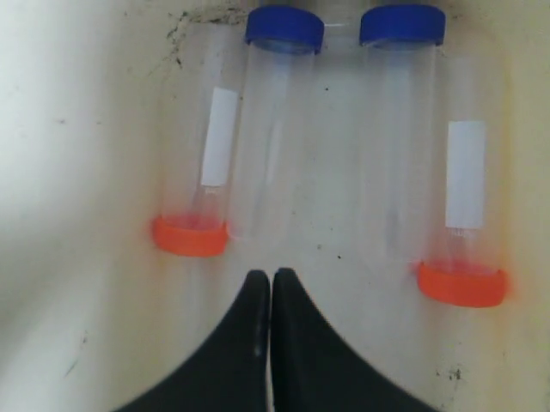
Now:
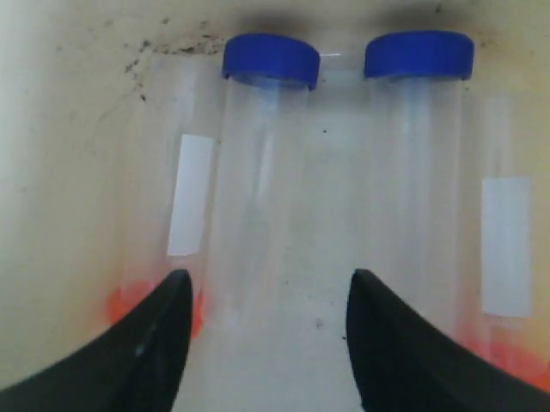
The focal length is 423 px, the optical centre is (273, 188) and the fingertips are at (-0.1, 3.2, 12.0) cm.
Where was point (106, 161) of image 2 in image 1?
[150, 112]
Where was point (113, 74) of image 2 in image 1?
[159, 38]
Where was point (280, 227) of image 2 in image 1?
[290, 167]
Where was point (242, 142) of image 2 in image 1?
[261, 98]
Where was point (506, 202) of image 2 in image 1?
[467, 141]
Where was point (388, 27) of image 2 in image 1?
[379, 1]
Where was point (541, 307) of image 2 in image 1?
[492, 220]
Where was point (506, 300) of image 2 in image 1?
[464, 216]
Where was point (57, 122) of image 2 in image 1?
[118, 75]
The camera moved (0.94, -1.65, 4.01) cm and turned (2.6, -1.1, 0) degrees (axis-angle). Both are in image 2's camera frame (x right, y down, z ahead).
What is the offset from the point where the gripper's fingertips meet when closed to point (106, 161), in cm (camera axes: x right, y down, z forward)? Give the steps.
Match in image 1: (150, 112)
Lens distortion: small
Without the rotation = (150, 112) rotated by (-2.6, 1.1, 0) degrees = (160, 132)
Parallax in x = 160 - 106 = 54 px
Pixels from centre = 160 - 273 = -113 px
Depth = (focal length * move right - pixels from centre * move ahead) / parallax = (423 * 0.94 - (-113) * 4.01) / 54 = (397.62 - (-453.13)) / 54 = 850.75 / 54 = 15.8 cm
Right of the camera = (x - centre x) * depth / focal length = (106 - 273) * 15.8 / 423 = -6.2 cm
Down from the camera = (y - centre y) * depth / focal length = (161 - 188) * 15.8 / 423 = -1.0 cm
Offset = (right, down, depth) - fingertips = (-6.2, -1.0, 15.8) - (-0.1, 3.2, 12.0) = (-6.1, -4.2, 3.8) cm
Between the fingers? no
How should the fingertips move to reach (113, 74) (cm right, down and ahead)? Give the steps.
Match in image 1: (159, 38)
Lens distortion: small
Without the rotation = (159, 38) rotated by (-2.6, 1.1, 0) degrees = (169, 60)
Parallax in x = 169 - 113 = 56 px
Pixels from centre = 169 - 273 = -104 px
Depth = (focal length * move right - pixels from centre * move ahead) / parallax = (423 * 0.94 - (-104) * 4.01) / 56 = (397.62 - (-417.04)) / 56 = 814.66 / 56 = 14.5 cm
Right of the camera = (x - centre x) * depth / focal length = (113 - 273) * 14.5 / 423 = -5.5 cm
Down from the camera = (y - centre y) * depth / focal length = (74 - 188) * 14.5 / 423 = -3.9 cm
Offset = (right, down, depth) - fingertips = (-5.5, -3.9, 14.5) - (-0.1, 3.2, 12.0) = (-5.4, -7.1, 2.5) cm
Between the fingers? no
